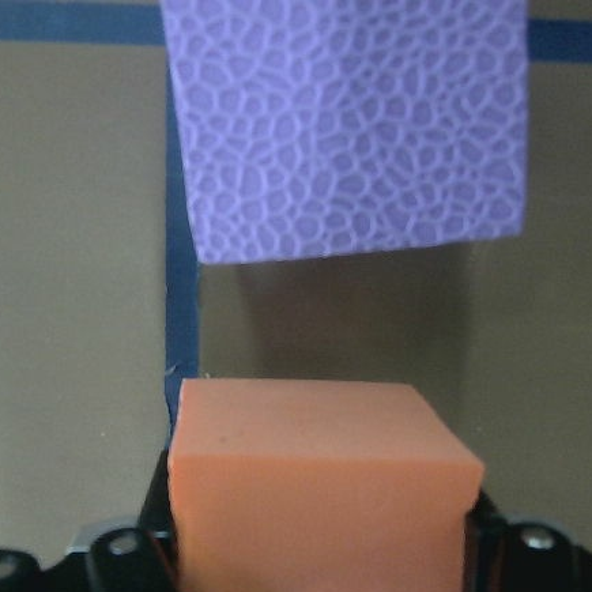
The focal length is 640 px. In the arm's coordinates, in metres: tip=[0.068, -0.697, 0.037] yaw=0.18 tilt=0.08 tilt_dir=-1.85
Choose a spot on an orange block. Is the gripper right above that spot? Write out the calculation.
Orange block: pixel (323, 496)
Where the gripper would land: (308, 478)
Offset right in the picture ≈ 0.003 m
Offset up in the picture ≈ 0.015 m, ignoring height (the point only appears below the landing spot because of the viewpoint)
Picture right, in the arm's axes = (cos(yaw), sin(yaw)) = (cos(0.18), sin(0.18)) = (0.984, 0.179)
Picture up, in the arm's axes = (-sin(yaw), cos(yaw)) = (-0.179, 0.984)
Move = offset right × picture right + offset up × picture up = 0.003 × (0.984, 0.179) + 0.015 × (-0.179, 0.984) = (0.000, 0.015) m
Goal = tip + move = (0.068, -0.697) + (0.000, 0.015) = (0.068, -0.682) m
Distance to move = √(0.000² + 0.015²) = 0.015 m
Lined up (within 0.02 m)? 0.015 < 0.02, so yes
